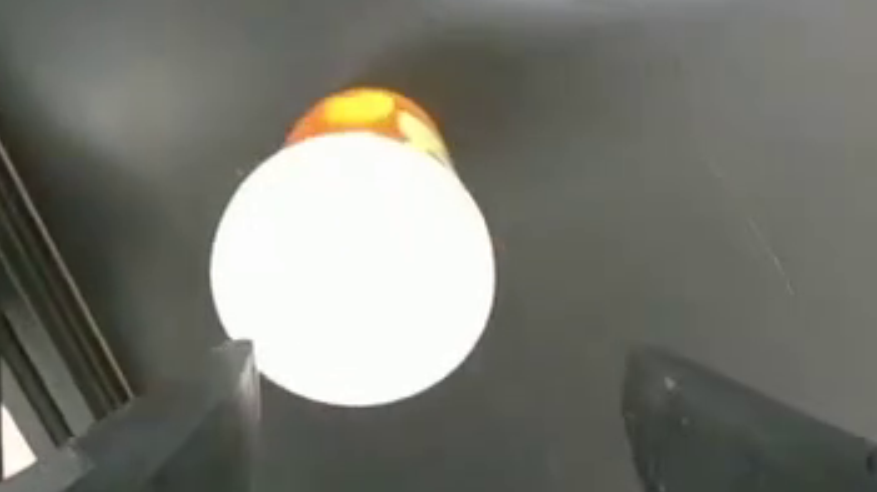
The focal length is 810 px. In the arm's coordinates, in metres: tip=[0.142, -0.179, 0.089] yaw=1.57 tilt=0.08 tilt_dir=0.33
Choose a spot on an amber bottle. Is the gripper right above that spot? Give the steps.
Amber bottle: pixel (353, 265)
Where the gripper would land: (430, 289)
Gap right in the image ≈ -0.013 m
Gap up in the image ≈ 0.004 m
Image right, in the arm's axes = (cos(yaw), sin(yaw)) = (cos(1.57), sin(1.57)) = (0.001, 1.000)
Image up, in the arm's axes = (-sin(yaw), cos(yaw)) = (-1.000, 0.001)
Move = gap right × image right + gap up × image up = -0.013 × (0.001, 1.000) + 0.004 × (-1.000, 0.001) = (-0.004, -0.013) m
New position = tip + move = (0.142, -0.179) + (-0.004, -0.013) = (0.138, -0.192) m
Length of the move = √((-0.004)² + (-0.013)²) = 0.014 m
Lined up (within 0.02 m)? 0.014 < 0.02, so yes
